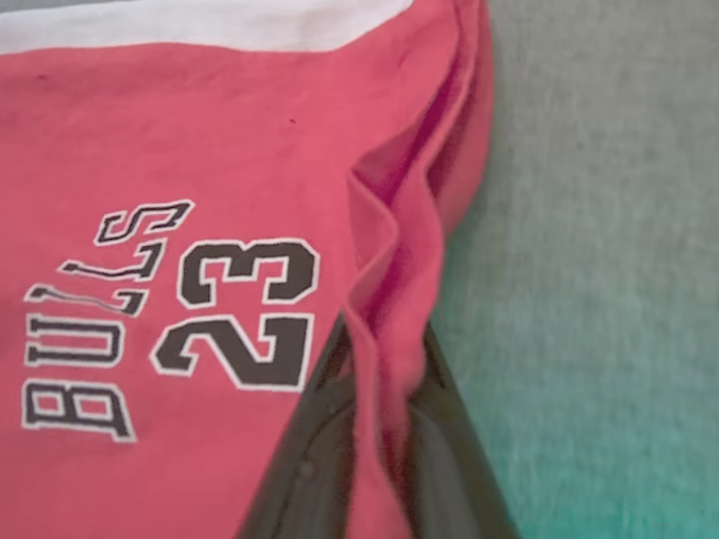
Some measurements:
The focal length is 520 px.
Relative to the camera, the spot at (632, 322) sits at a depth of 101 mm.
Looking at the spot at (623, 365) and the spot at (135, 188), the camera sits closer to the spot at (623, 365).
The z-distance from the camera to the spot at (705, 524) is 85 mm.
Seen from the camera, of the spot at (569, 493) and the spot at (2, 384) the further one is the spot at (2, 384).
